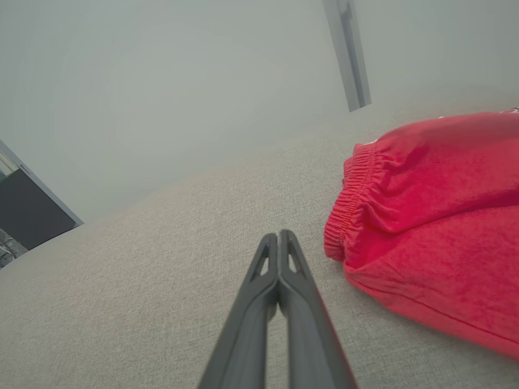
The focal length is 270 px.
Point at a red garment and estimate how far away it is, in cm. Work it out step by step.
Pixel: (476, 233)
Edges: (472, 114), (472, 341)
Apparent size = 341 − 114 = 227 px
True size ≈ 13.1 cm
Distance = focal length × true size / apparent size = 270 × 13.1 / 227 = 15.6 cm
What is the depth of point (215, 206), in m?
0.356
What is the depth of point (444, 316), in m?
0.147
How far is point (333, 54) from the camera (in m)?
0.670
